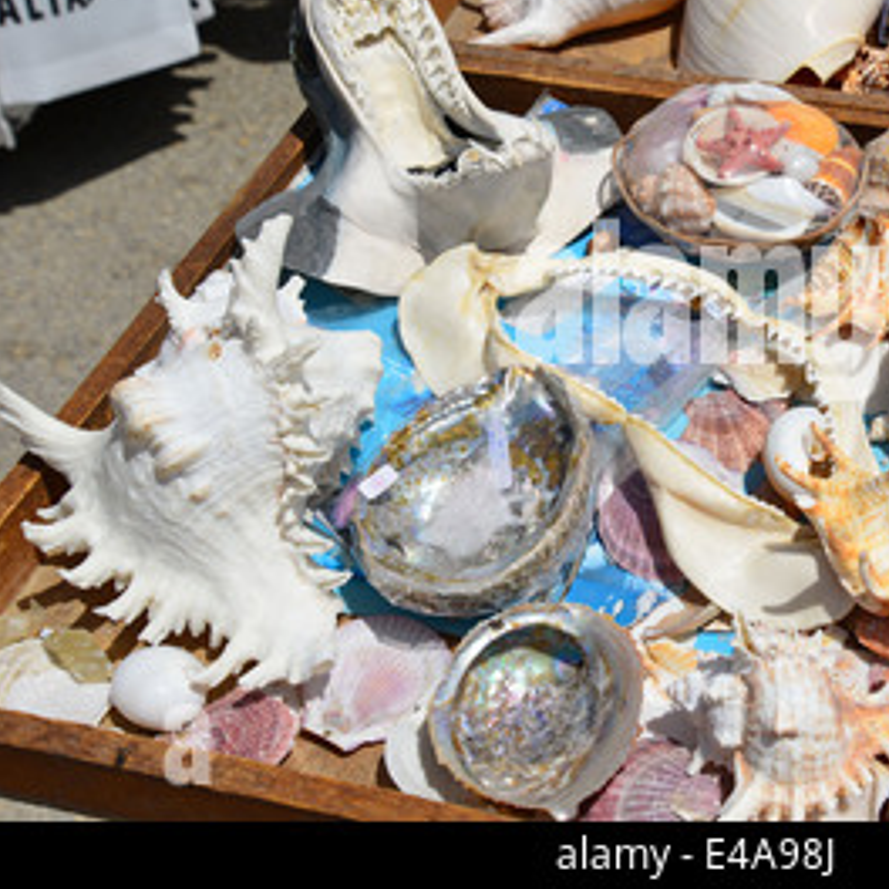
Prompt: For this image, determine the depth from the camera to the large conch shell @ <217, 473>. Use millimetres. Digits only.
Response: 781

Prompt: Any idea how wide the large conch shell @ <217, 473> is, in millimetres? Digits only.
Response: 195

